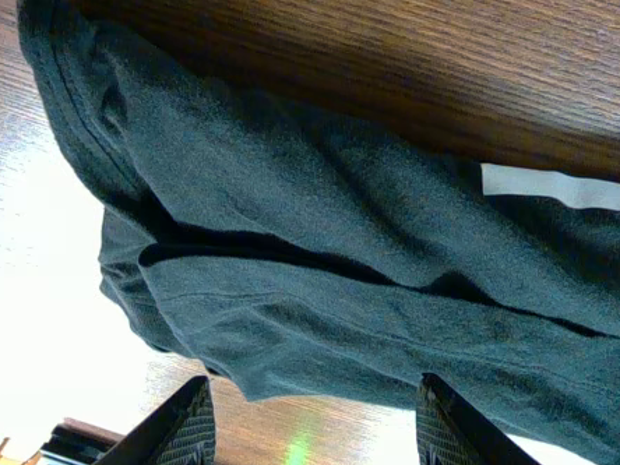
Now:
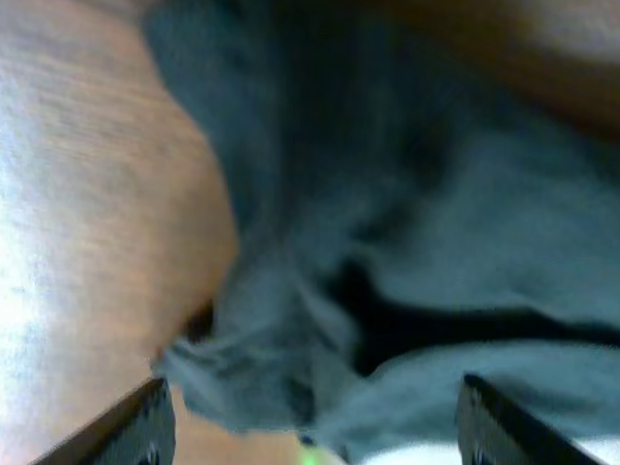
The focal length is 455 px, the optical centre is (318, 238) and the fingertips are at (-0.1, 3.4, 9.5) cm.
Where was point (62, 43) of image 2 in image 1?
[5, 49]
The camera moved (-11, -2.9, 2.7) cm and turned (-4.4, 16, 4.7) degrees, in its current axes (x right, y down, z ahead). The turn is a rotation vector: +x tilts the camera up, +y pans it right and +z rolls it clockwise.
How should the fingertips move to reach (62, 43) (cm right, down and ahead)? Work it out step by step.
Match in image 1: (5, 49)
Lens distortion: small
Corrected for the turn = (5, 49) rotated by (4.4, -16, -4.7) degrees = (-280, -18)
Parallax in x = -280 − 62 = -342 px
Pixels from centre = -280 − 318 = -598 px
Depth = (focal length × move right − pixels from centre × move ahead) ÷ parallax = (455 × (-11) − (-598) × 2.7) ÷ (-342) = (-5005 − (-1614.6)) ÷ (-342) = -3390.4 ÷ (-342) = 9.9 cm
Right of the camera = (x − centre x) × depth ÷ focal length = (62 − 318) × 9.9 ÷ 455 = -5.6 cm
Down from the camera = (y − centre y) × depth ÷ focal length = (43 − 238) × 9.9 ÷ 455 = -4.2 cm
Offset = (right, down, depth) − fingertips = (-5.6, -4.2, 9.9) − (-0.1, 3.4, 9.5) = (-5.5, -7.6, 0.4) cm
If I closed now, would that point be between the fingertips? no
